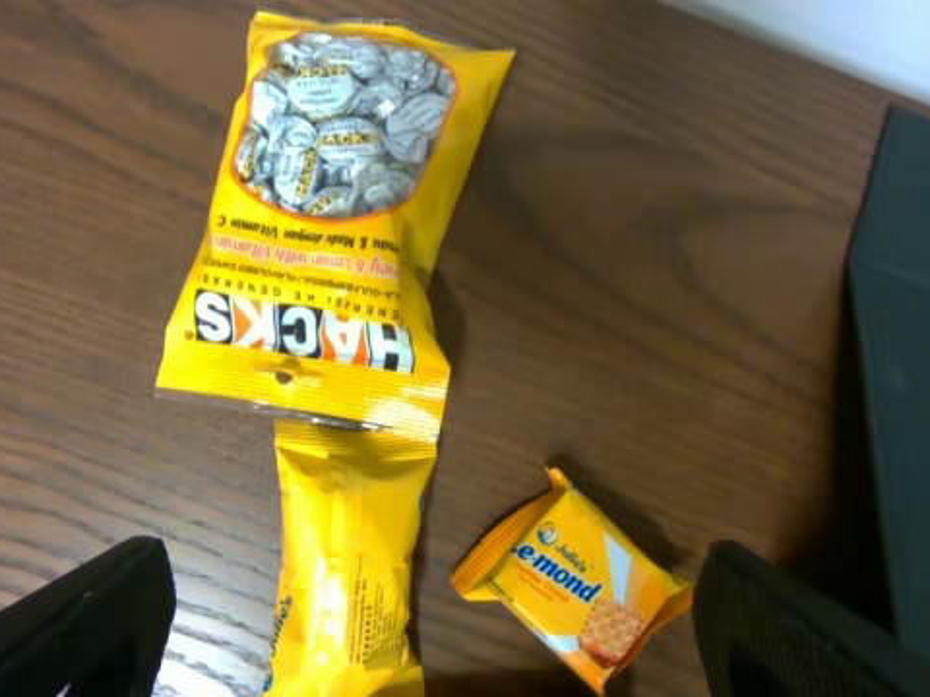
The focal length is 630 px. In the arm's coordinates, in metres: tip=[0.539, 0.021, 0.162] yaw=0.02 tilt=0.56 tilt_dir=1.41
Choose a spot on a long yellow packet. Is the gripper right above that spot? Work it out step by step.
Long yellow packet: at (353, 473)
Where the gripper would land: (384, 473)
Offset right in the picture ~ -0.012 m
Offset up in the picture ~ 0.000 m
Picture right, in the arm's axes = (cos(yaw), sin(yaw)) = (cos(0.02), sin(0.02)) = (1.000, 0.020)
Picture up, in the arm's axes = (-sin(yaw), cos(yaw)) = (-0.020, 1.000)
Move = offset right * picture right + offset up * picture up = -0.012 * (1.000, 0.020) + 0.000 * (-0.020, 1.000) = (-0.012, 0.000) m
New position = tip + move = (0.539, 0.021) + (-0.012, 0.000) = (0.527, 0.021) m
Length of the move = sqrt((-0.012)**2 + 0.000**2) = 0.012 m
Lined up (within 0.02 m)? 0.012 < 0.02, so yes
